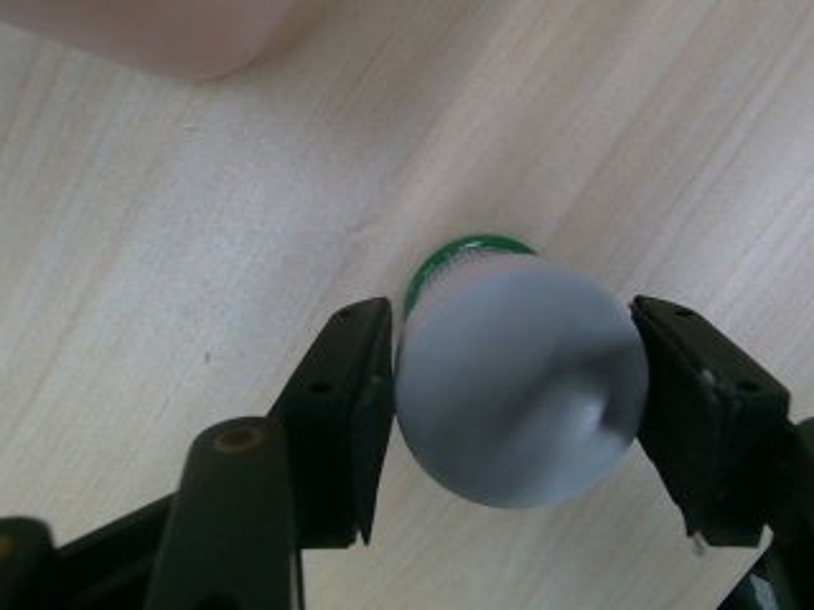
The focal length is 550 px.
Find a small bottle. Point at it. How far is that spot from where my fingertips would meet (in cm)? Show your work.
Where the fingertips would meet: pixel (505, 341), depth ≈ 11.4 cm
Small bottle: pixel (522, 364), depth ≈ 8.6 cm
Ahead = object depth - fingertip depth = 8.6 - 11.4 = -2.8 cm
Right of the fingertips ≈ 0.0 cm
Down from the fingertips ≈ 0.2 cm
Distance = √(ahead² + right² + down²) = √((-2.8)² + 0.0² + 0.2²) = 2.8 cm
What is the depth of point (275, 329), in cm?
13.4
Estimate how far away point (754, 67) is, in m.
0.13
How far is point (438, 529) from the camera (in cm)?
15.2
